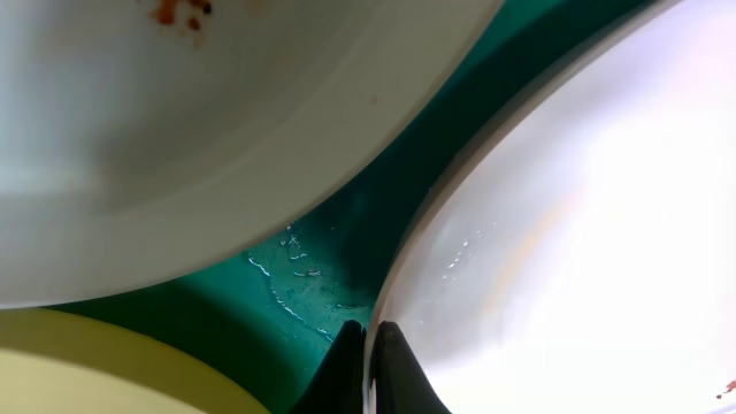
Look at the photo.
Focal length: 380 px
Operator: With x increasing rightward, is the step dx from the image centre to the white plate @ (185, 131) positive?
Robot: No
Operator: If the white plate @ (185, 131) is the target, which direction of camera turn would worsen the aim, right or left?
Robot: Right
